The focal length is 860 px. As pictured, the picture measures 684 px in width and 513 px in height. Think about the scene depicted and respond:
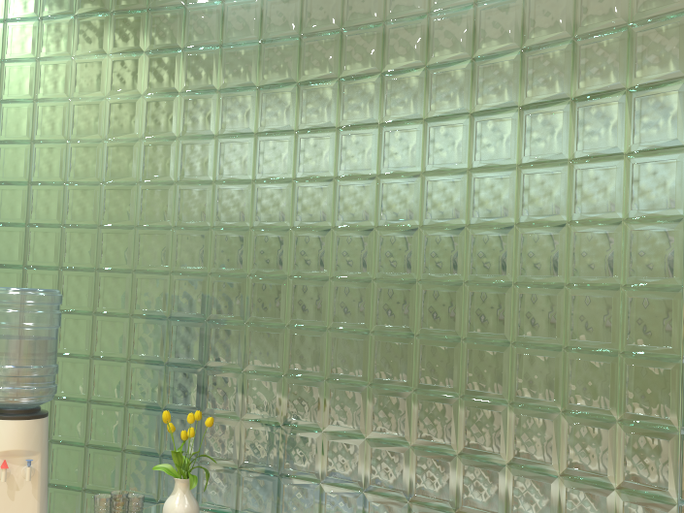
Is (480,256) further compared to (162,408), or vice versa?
(162,408)

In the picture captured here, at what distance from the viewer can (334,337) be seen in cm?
338

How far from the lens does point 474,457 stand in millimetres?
2984

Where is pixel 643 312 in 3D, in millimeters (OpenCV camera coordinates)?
(880, 164, 2579)

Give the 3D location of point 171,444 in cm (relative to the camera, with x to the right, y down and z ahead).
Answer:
(-74, 82, 369)

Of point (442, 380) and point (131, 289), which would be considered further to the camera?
point (131, 289)

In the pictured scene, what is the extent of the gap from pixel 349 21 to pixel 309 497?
1.89 meters

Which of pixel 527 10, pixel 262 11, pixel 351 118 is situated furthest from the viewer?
pixel 262 11

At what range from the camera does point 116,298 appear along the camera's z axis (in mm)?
3836

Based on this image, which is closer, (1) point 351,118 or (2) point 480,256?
(2) point 480,256

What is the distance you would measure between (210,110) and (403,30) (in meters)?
0.94

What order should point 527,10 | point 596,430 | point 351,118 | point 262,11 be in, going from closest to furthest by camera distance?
point 596,430
point 527,10
point 351,118
point 262,11

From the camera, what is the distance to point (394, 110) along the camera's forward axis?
3.29 metres

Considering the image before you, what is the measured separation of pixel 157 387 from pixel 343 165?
1.29 m

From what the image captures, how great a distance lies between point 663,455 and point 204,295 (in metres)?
1.94

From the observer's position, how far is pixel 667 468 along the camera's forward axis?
2494mm

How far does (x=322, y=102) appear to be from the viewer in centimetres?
347

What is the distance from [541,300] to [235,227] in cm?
137

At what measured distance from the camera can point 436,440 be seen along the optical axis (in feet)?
10.2

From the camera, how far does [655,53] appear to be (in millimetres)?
2604

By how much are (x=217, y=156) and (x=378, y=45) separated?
85 centimetres

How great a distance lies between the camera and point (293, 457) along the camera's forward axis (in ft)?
11.3

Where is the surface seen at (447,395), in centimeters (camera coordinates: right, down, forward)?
(37, 49, 307)
